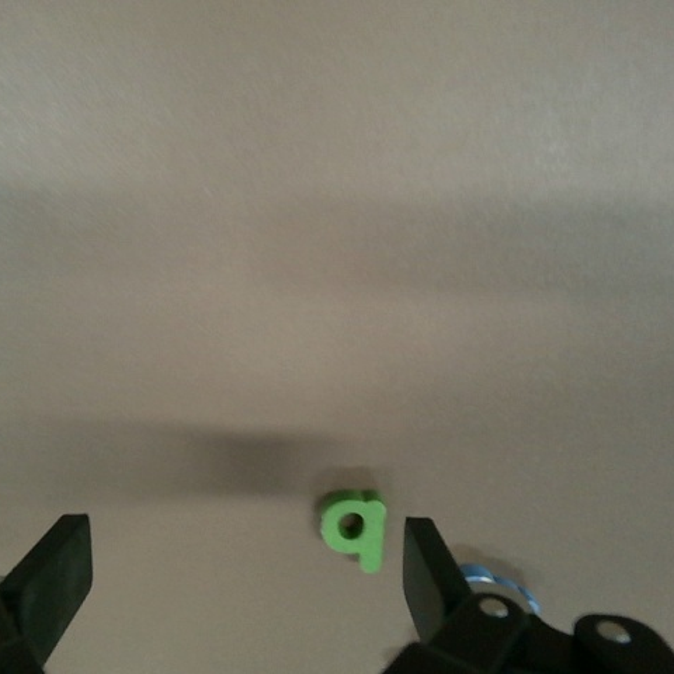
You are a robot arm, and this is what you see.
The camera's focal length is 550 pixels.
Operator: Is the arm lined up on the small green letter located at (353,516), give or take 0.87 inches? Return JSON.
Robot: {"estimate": false}
